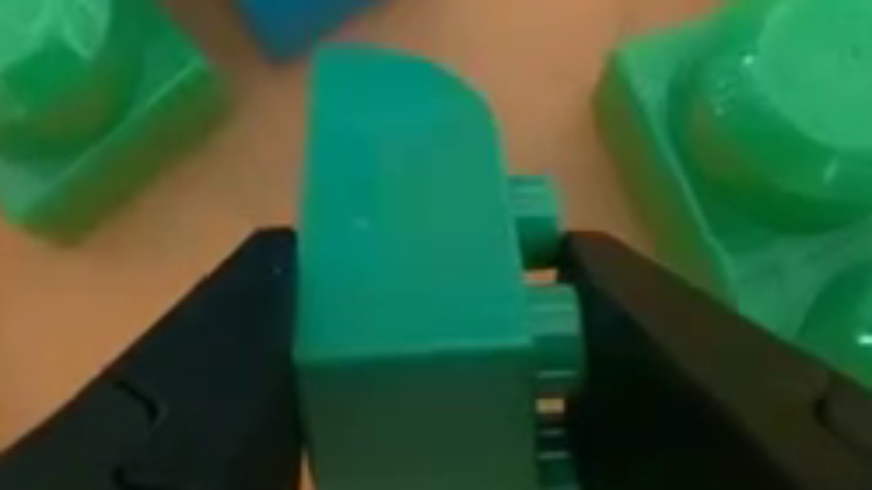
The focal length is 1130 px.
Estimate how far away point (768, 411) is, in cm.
6.8
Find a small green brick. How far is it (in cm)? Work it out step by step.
Location: (439, 341)
Endpoints: (299, 320), (579, 320)
Span in the image = 579 - 299 = 280 px
Actual span ≈ 2.2 cm
Depth = focal length * actual span / span in the image = 1130 * 2.2 / 280 = 8.9 cm
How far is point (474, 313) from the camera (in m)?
0.088
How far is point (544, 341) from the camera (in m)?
0.089
